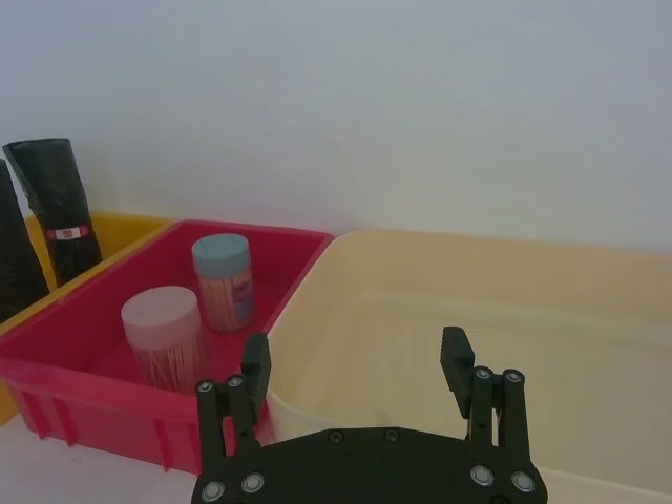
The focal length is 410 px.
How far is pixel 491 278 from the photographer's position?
0.395 m

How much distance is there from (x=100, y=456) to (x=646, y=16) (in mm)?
475

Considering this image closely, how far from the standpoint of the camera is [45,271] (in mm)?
425

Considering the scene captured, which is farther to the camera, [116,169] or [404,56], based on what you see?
[116,169]

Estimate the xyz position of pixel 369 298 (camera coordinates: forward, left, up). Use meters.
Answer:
(0.417, -0.031, -0.047)

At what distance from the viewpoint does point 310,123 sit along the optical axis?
38.9 cm

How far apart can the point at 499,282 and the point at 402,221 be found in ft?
0.360

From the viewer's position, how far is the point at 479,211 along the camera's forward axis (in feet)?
1.256

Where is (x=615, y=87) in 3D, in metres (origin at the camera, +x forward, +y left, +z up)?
(0.310, -0.211, 0.125)

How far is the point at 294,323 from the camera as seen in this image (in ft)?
0.940

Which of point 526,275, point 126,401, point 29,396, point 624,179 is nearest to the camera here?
point 126,401

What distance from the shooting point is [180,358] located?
0.275 meters

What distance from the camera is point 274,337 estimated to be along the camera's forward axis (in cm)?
25.0

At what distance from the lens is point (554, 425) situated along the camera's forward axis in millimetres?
284

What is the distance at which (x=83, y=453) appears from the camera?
10.59 inches

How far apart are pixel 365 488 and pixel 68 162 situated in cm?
40.8

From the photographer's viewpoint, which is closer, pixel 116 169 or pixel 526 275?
pixel 526 275

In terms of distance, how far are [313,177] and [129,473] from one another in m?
0.284

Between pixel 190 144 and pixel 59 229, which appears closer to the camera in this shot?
pixel 59 229

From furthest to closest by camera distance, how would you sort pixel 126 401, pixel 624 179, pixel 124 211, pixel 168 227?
pixel 124 211, pixel 168 227, pixel 624 179, pixel 126 401

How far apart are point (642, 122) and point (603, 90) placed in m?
0.039

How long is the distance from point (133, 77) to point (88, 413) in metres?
0.330

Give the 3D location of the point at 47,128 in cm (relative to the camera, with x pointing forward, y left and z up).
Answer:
(46.6, 33.1, 14.1)
